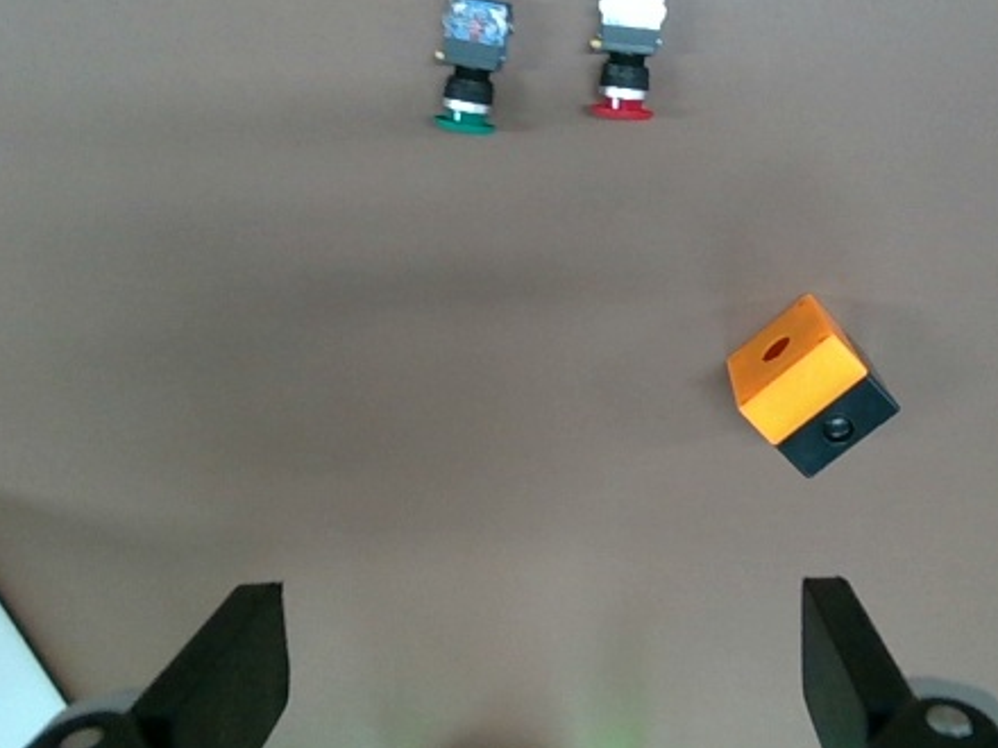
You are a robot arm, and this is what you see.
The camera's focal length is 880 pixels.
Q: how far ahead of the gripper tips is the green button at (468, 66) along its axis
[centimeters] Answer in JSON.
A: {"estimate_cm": 36.6}
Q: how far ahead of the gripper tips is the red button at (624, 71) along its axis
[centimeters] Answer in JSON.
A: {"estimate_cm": 36.5}
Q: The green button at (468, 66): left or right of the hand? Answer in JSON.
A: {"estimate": "left"}
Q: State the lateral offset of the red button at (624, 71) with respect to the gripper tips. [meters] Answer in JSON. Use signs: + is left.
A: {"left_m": -0.028}
